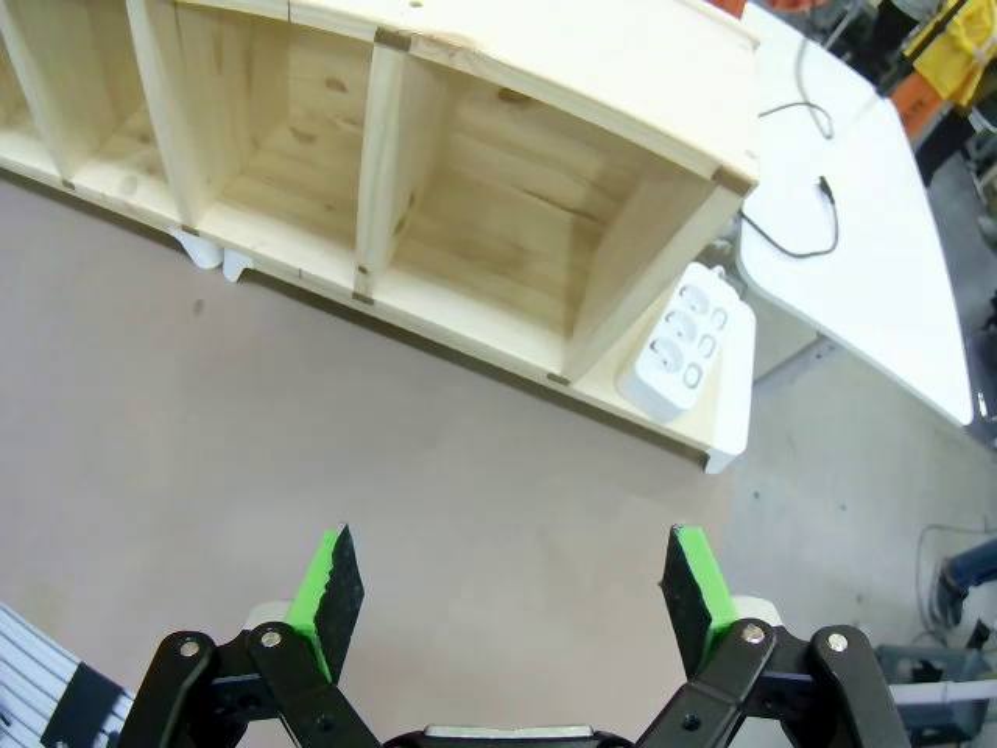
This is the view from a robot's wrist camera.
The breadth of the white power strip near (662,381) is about 0.07 m.
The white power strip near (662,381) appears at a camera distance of 0.50 m.
